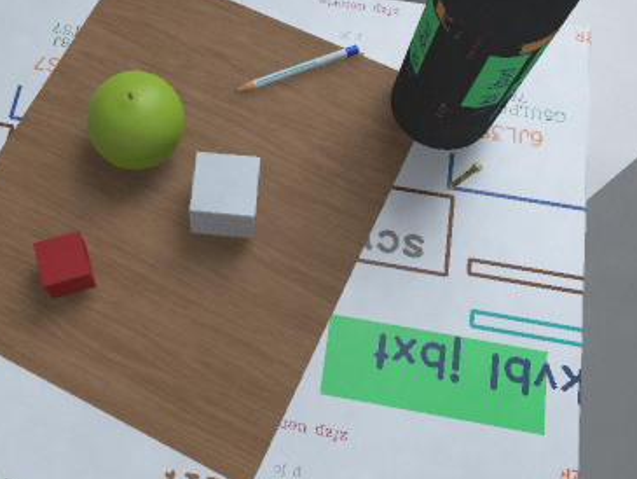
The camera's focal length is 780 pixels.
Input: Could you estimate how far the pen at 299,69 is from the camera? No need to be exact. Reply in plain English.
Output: The camera is 26 inches from the pen at 299,69.
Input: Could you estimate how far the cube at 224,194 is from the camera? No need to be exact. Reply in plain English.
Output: The camera is 23 inches from the cube at 224,194.
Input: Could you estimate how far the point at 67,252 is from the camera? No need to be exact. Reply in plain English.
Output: The camera is 22 inches from the point at 67,252.
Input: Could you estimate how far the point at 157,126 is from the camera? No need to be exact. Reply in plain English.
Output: The camera is 23 inches from the point at 157,126.
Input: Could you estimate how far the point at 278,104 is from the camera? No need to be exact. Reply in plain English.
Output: The camera is 26 inches from the point at 278,104.
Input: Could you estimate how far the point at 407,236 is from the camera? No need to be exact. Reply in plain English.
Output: The camera is 25 inches from the point at 407,236.
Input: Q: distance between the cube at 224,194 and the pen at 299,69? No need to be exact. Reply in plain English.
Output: Just about 6 inches.
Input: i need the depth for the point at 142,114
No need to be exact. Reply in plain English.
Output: Its depth is about 23 inches.
